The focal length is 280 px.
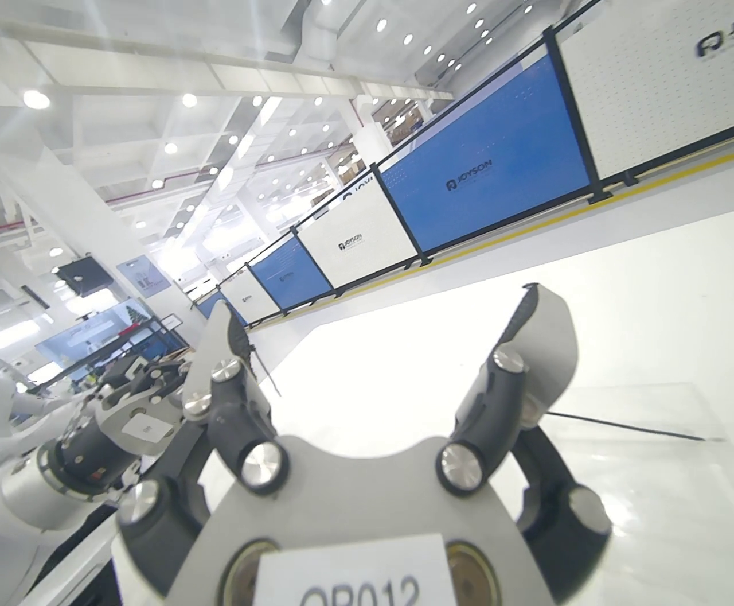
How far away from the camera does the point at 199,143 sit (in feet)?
23.50

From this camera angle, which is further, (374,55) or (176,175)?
(374,55)

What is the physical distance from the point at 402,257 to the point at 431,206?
0.64 meters

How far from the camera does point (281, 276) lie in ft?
12.00

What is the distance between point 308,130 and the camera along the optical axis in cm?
888.7

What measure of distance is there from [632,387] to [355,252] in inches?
112.73

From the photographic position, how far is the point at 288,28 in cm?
701.0

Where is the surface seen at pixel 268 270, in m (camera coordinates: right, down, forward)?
(-1.496, -0.281, 3.695)

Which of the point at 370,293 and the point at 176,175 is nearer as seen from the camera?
the point at 370,293

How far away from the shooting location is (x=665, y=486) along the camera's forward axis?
16.1 cm

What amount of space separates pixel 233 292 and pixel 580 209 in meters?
4.50

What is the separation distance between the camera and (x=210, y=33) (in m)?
5.96

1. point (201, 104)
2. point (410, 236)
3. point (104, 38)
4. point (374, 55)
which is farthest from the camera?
point (374, 55)

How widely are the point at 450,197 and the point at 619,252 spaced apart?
6.941ft

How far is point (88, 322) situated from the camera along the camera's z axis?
11.928 feet

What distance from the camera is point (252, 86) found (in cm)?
654.3

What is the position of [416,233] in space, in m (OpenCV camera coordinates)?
(0.449, -0.562, 2.616)

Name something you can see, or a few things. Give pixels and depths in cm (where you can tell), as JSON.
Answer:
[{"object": "zip tie", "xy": [268, 373]}, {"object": "thin black strip", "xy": [632, 427], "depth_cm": 19.2}]
